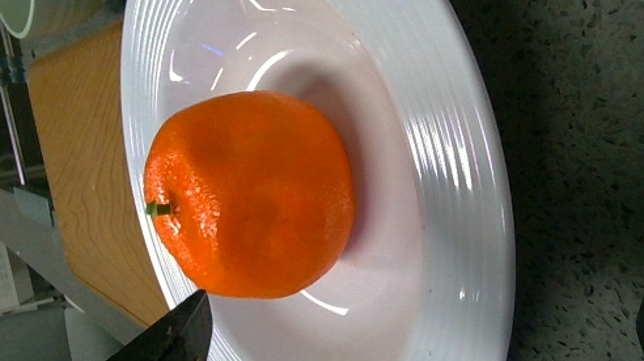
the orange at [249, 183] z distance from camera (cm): 15.5
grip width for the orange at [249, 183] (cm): 6.8
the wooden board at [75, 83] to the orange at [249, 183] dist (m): 0.303
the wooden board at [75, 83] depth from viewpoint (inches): 15.1
